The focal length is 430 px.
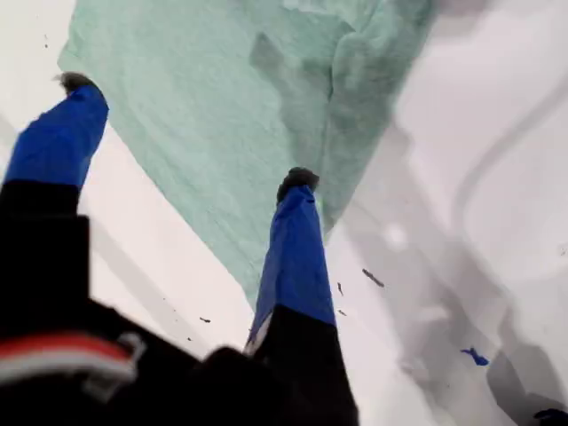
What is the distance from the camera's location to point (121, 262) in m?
0.382

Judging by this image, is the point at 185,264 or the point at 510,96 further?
the point at 185,264

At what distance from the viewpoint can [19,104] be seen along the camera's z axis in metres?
0.412

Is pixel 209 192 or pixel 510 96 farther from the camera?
pixel 209 192

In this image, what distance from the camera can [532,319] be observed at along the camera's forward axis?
0.736ft

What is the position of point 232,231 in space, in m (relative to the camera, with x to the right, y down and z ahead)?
(-0.034, 0.012, 0.305)

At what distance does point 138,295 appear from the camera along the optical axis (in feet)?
1.261

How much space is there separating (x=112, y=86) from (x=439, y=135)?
0.805 feet

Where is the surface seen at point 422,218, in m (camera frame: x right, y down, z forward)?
(0.076, 0.003, 0.236)

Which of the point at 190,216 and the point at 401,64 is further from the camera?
the point at 190,216

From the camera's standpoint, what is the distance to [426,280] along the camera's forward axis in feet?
0.803

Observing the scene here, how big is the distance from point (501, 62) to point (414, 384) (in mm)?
187

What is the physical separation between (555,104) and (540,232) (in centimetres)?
6.0

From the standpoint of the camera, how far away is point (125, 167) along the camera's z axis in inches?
13.58

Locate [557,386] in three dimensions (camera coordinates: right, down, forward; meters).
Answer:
(0.143, 0.090, 0.228)

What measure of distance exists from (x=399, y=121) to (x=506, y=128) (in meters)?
0.049

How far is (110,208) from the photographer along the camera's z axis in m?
0.370

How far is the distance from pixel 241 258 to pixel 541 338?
0.605 ft

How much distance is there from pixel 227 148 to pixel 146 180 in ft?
0.291

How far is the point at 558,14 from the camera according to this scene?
185mm

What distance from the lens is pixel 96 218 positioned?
0.382m
